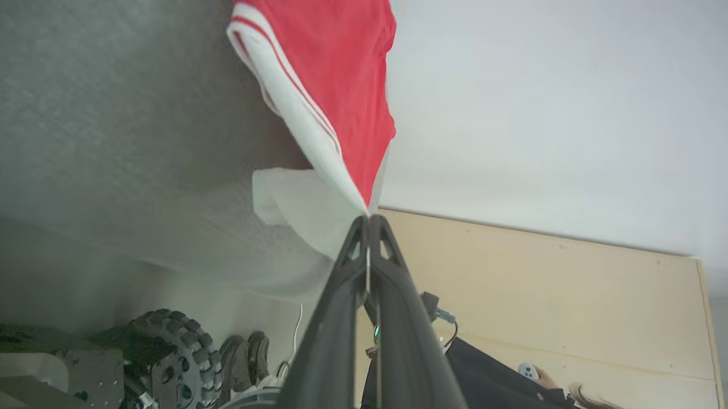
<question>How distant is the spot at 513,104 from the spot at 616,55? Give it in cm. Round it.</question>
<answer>around 26cm</answer>
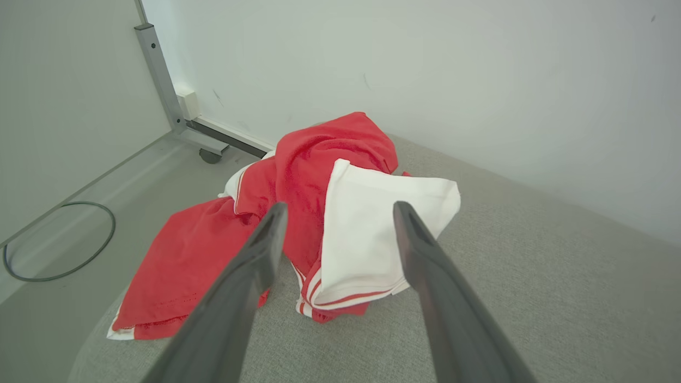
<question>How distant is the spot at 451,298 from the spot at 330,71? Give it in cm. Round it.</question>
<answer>around 62cm</answer>
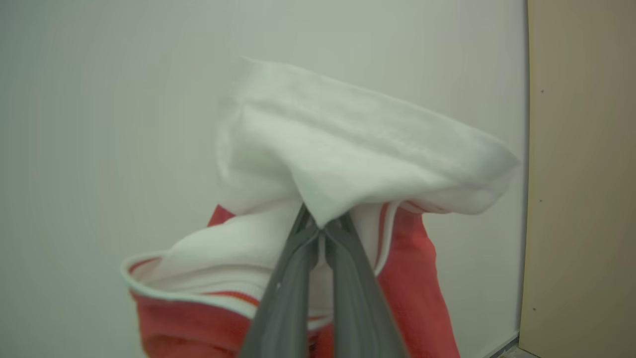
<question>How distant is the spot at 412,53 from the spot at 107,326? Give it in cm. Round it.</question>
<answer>around 87cm</answer>
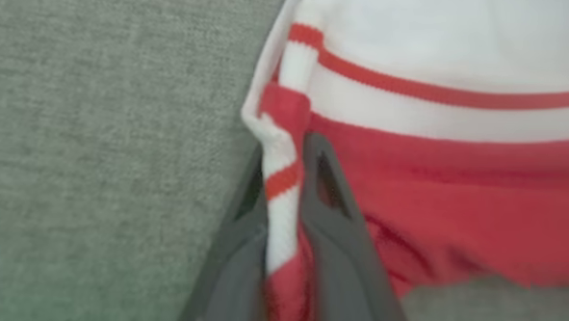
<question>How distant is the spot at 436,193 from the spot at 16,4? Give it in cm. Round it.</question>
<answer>around 11cm</answer>
